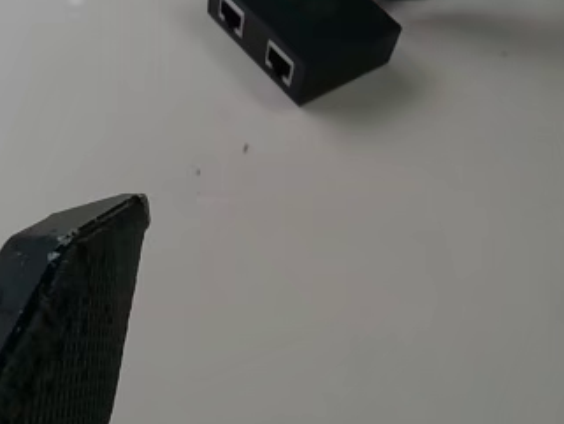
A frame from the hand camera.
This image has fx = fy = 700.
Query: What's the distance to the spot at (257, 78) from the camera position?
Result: I'd say 238 millimetres.
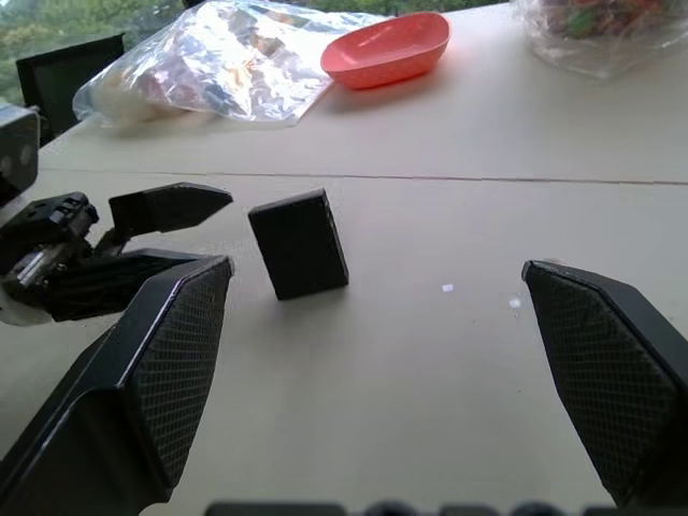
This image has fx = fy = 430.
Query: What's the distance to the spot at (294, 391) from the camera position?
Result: I'd say 213 millimetres.
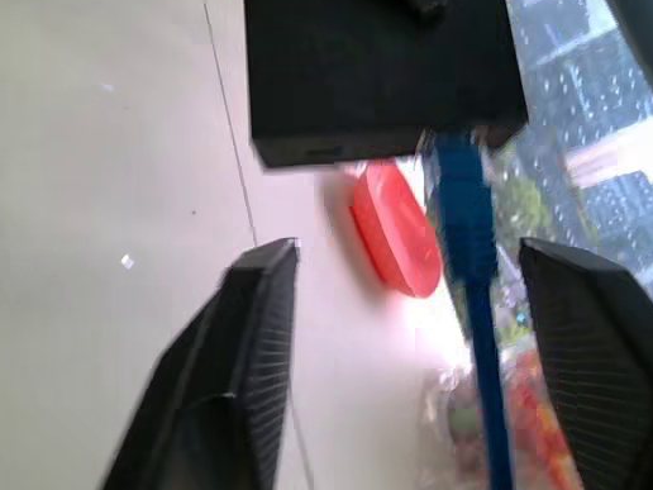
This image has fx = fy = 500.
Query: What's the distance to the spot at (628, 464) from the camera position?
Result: I'd say 65 millimetres.
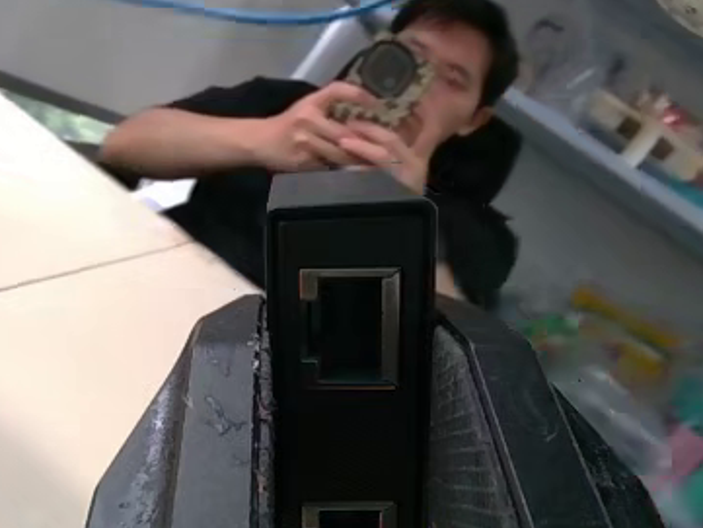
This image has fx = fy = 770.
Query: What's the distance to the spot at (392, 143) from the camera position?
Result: I'd say 719 millimetres.
